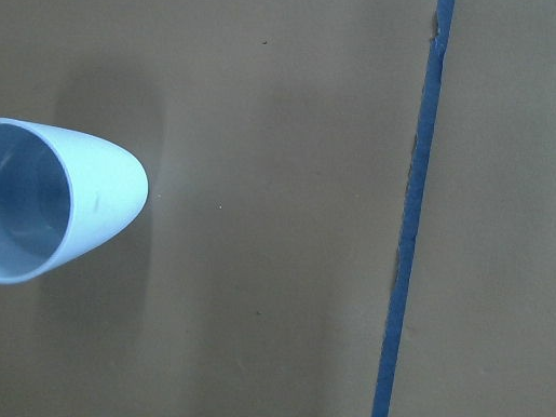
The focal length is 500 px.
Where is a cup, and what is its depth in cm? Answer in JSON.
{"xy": [38, 192], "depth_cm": 31.0}
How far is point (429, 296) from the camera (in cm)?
30.9
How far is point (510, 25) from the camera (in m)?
0.30
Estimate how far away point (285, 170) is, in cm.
32.1
